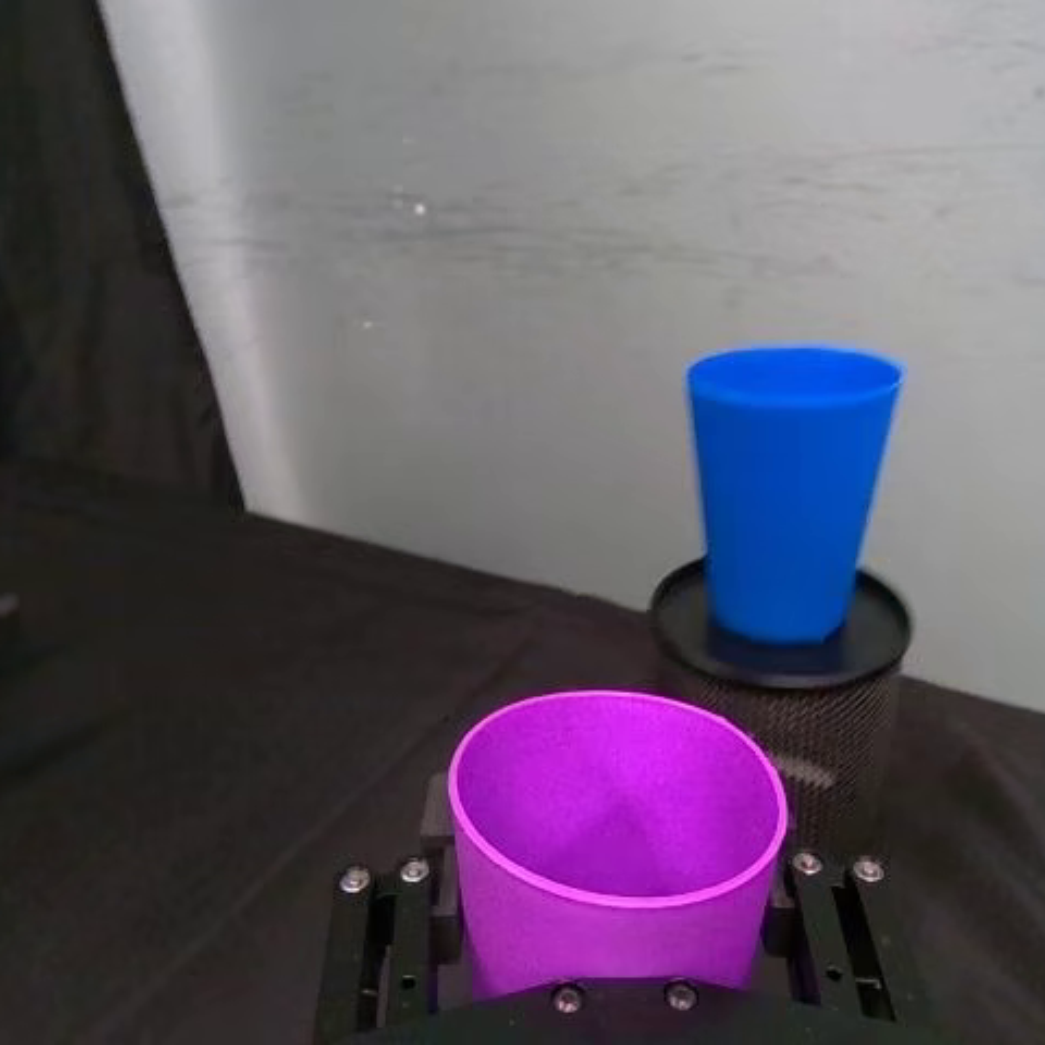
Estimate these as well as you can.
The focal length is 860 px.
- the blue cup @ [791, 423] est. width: 5 cm
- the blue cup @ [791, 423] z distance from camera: 23 cm
